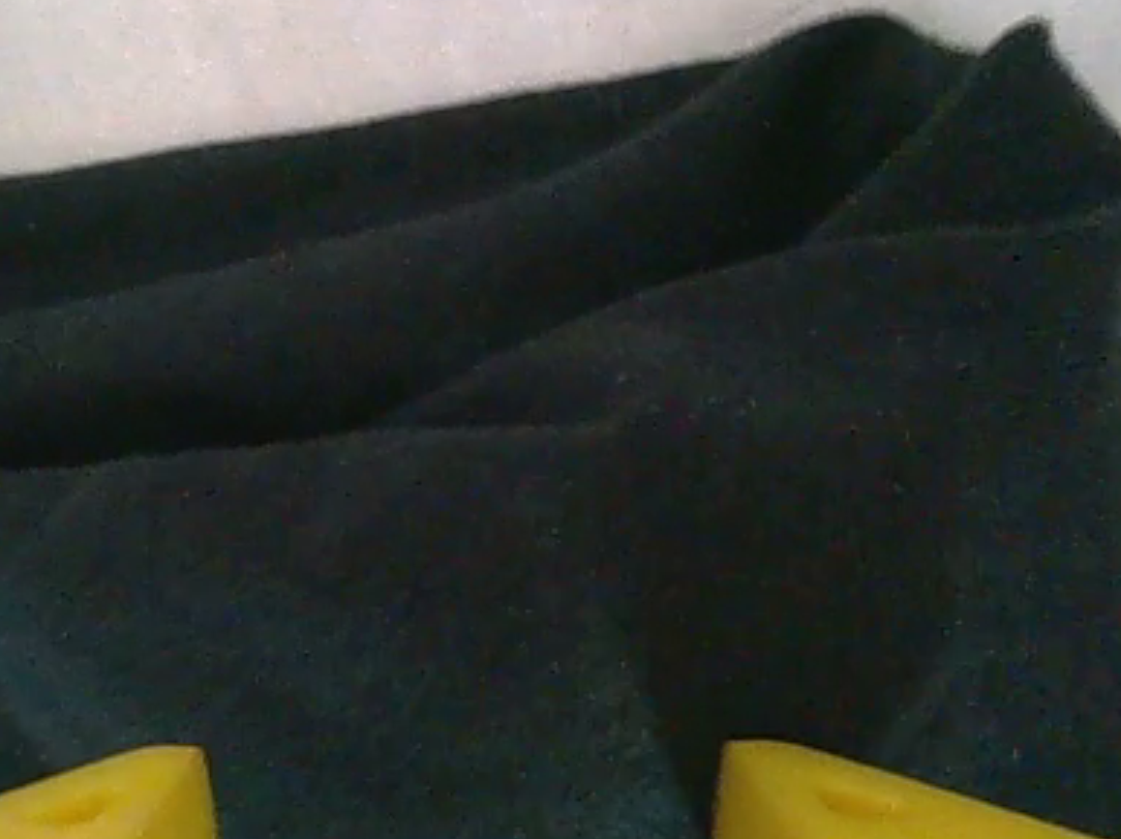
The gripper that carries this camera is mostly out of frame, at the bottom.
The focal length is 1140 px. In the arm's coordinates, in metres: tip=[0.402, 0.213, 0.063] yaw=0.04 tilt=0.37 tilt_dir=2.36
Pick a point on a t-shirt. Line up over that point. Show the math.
T-shirt: pixel (399, 518)
Spot straight below the gripper: (485, 752)
Offset right in the picture ≈ -0.009 m
Offset up in the picture ≈ 0.019 m
Picture right, in the arm's axes = (cos(yaw), sin(yaw)) = (cos(0.04), sin(0.04)) = (0.999, 0.040)
Picture up, in the arm's axes = (-sin(yaw), cos(yaw)) = (-0.040, 0.999)
Move = offset right × picture right + offset up × picture up = -0.009 × (0.999, 0.040) + 0.019 × (-0.040, 0.999) = (-0.010, 0.019) m
New position = tip + move = (0.402, 0.213) + (-0.010, 0.019) = (0.392, 0.232) m
Length of the move = √((-0.010)² + 0.019²) = 0.021 m
Lined up already (within 0.02 m)? 0.021 ≥ 0.02, so no
